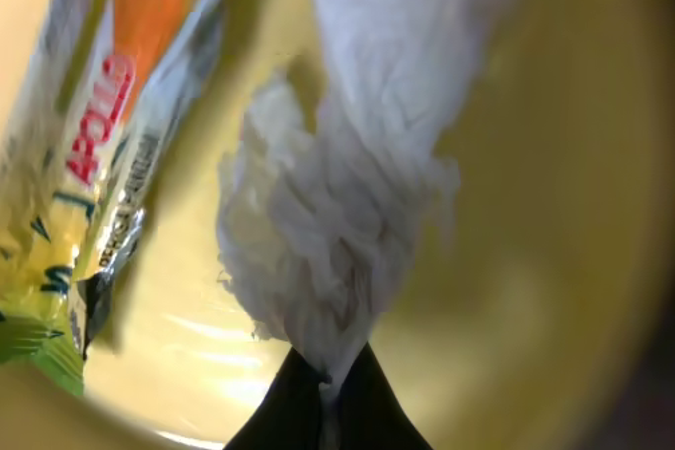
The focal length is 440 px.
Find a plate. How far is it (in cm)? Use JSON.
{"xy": [512, 332], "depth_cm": 11.5}
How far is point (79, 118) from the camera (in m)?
0.104
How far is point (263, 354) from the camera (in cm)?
11.6
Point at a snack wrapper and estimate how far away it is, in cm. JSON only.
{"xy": [129, 44], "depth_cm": 10.2}
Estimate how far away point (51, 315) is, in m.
0.116
